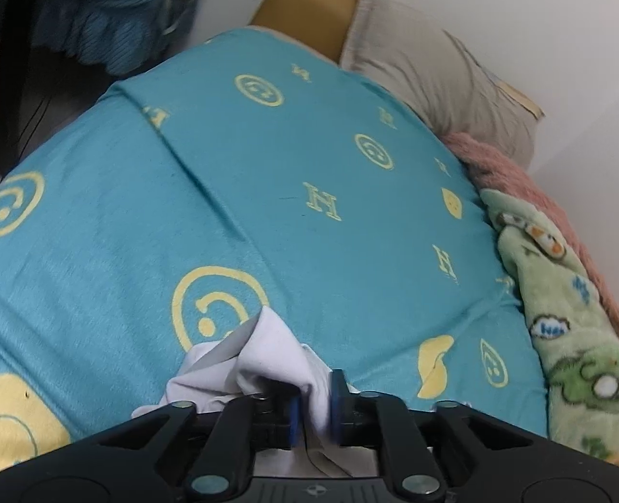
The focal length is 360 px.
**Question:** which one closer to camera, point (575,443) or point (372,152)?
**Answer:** Point (575,443).

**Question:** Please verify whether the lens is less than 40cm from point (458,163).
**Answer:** Nope.

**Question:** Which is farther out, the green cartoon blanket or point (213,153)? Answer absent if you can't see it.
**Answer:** The green cartoon blanket.

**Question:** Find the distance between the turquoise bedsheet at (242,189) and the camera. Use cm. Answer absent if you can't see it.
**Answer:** Around 32.2cm.

